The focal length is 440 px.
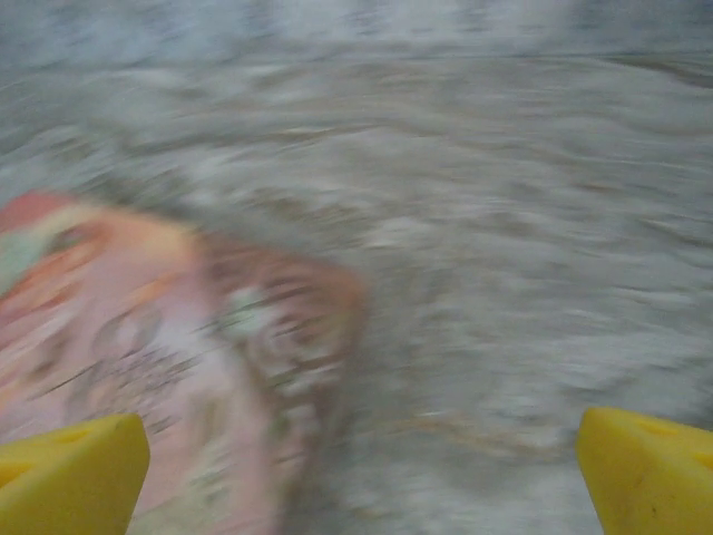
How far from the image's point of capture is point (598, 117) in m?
0.405

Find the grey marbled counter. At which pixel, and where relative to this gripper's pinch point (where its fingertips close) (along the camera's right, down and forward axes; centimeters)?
(501, 223), offset (11.4, -7.1, 25.4)

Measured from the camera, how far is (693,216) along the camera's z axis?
33.8 cm

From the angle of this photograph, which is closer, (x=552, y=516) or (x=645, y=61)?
(x=552, y=516)

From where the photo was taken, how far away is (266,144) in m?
0.417

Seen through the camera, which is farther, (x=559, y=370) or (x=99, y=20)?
(x=99, y=20)

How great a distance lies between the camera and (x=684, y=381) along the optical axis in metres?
0.271

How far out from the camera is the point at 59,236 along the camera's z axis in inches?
10.18

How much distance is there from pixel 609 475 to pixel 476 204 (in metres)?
0.295

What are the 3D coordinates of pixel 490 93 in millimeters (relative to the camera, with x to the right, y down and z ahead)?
(134, -176, 435)

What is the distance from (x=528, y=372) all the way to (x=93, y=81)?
546mm

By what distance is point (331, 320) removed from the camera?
0.217 metres

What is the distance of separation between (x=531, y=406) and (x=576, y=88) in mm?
329

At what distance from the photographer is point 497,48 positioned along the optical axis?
1.589ft

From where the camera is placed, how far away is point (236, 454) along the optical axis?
18.6 cm

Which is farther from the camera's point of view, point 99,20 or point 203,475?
point 99,20

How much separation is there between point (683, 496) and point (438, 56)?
50.3 cm

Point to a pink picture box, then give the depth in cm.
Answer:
[168,323], 22.3 cm

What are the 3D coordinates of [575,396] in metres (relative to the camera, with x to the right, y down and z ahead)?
(0.137, 0.081, 0.271)
